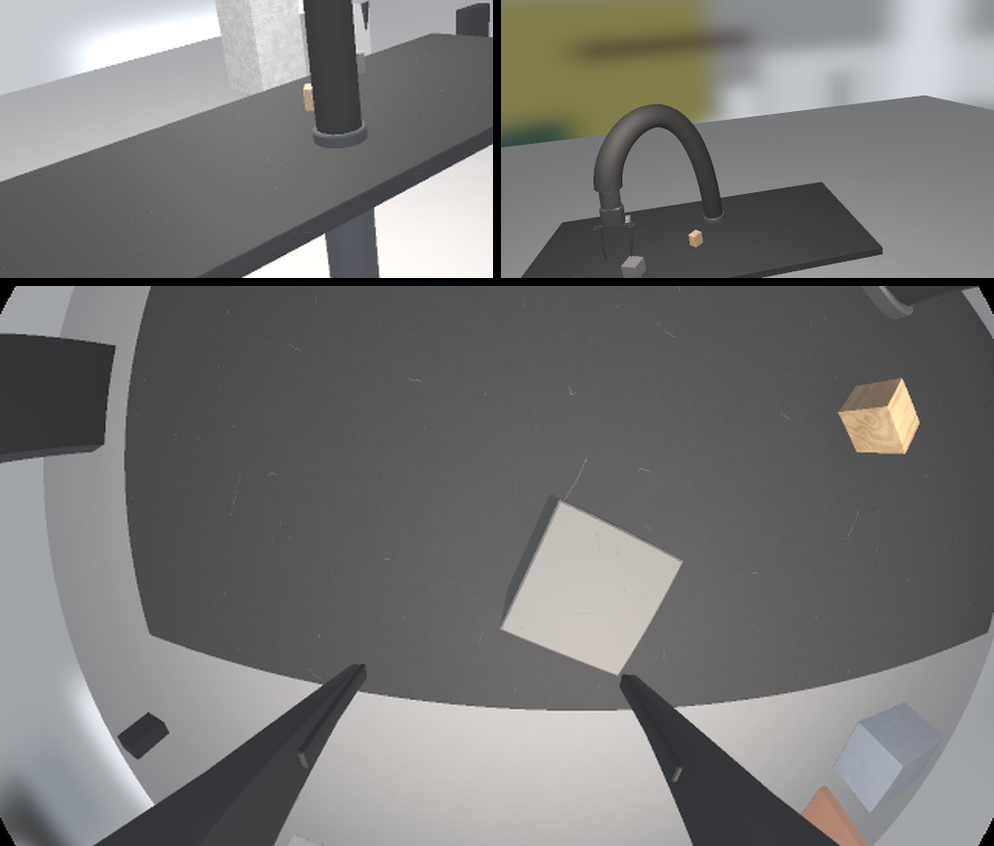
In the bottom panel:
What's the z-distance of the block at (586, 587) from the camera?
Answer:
116mm or so.
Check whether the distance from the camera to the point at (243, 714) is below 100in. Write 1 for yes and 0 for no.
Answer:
1
